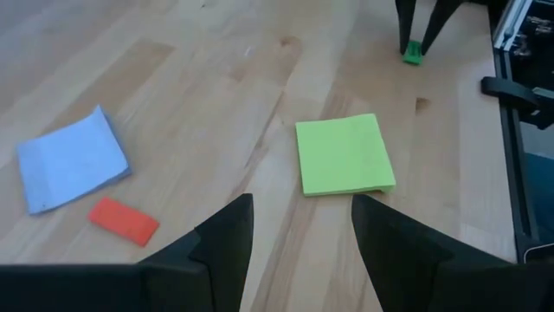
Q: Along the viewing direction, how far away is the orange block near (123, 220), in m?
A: 0.209 meters
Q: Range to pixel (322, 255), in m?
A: 0.211 meters
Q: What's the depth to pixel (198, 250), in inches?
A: 2.5 inches
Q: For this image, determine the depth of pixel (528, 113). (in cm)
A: 31.9 centimeters
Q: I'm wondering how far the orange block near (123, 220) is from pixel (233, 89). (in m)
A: 0.164 meters
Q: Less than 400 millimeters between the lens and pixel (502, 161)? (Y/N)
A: Y
